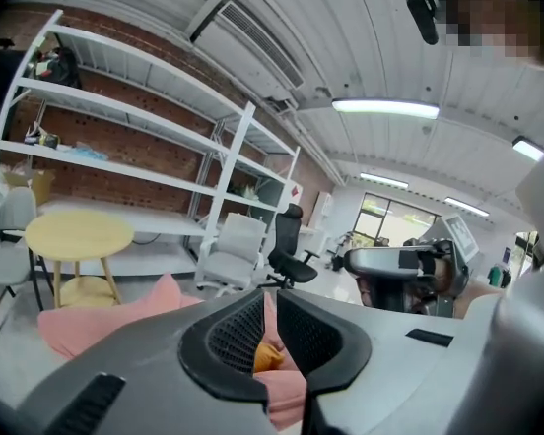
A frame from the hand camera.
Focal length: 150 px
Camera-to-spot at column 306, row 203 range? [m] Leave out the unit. 4.52
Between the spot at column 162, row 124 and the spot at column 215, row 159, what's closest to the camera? spot at column 162, row 124
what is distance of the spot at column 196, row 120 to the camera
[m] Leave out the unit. 1.61
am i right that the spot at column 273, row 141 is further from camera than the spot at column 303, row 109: No.
